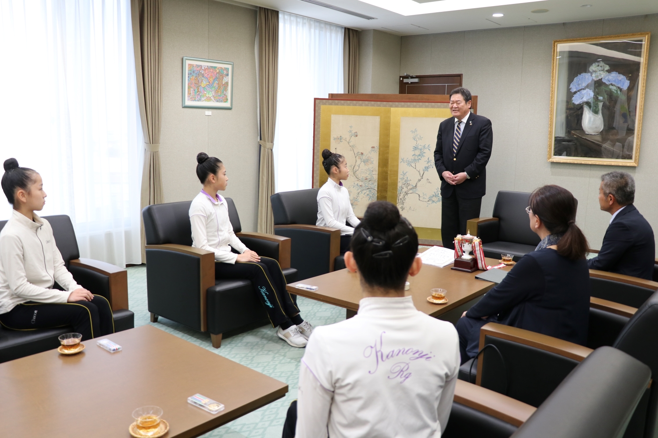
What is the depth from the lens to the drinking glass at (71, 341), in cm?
208.2
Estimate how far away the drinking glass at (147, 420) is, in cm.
150.1
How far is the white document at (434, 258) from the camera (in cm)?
368.4
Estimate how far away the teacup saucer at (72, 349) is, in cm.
205.1
